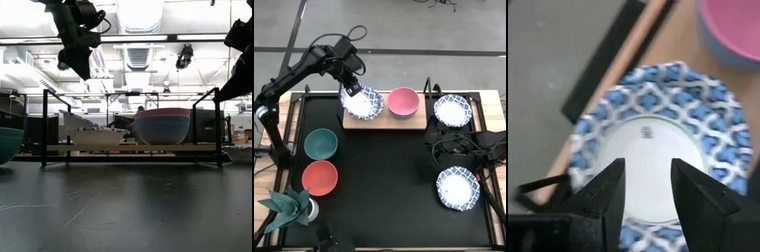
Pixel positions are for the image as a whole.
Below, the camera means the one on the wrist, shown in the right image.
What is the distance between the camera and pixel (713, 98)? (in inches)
Approx. 10.5 inches
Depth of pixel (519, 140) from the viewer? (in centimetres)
Approx. 122.8 centimetres
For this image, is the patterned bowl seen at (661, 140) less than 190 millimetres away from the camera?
Nope
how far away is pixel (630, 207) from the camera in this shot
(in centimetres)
Approx. 26.3 centimetres
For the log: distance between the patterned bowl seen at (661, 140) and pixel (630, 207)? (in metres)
Approx. 0.094 metres
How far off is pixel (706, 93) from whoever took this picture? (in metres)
Approx. 0.267 metres
